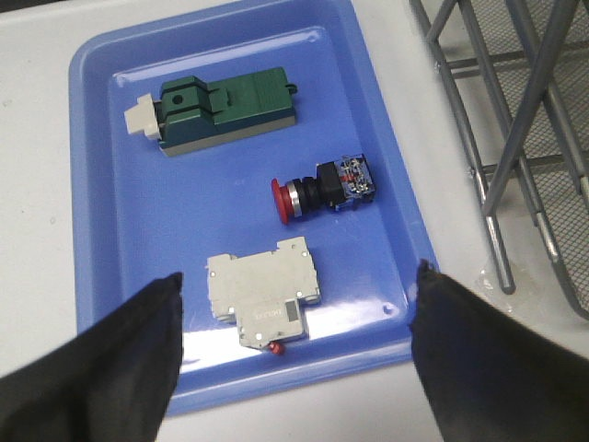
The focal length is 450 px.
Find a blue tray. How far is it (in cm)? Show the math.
Position in the image: (154, 214)
Endpoints: (75, 239), (403, 161)
Span in pixels = sqrt((403 - 75)^2 + (239 - 161)^2) = 337 px
Real span ≈ 26.1 cm
Distance = focal length * real span / span in pixels = 450 * 26.1 / 337 = 34.9 cm
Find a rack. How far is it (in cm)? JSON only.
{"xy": [528, 43], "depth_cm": 24.6}
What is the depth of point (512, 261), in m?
0.344
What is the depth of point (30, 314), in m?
0.366
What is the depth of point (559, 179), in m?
0.353
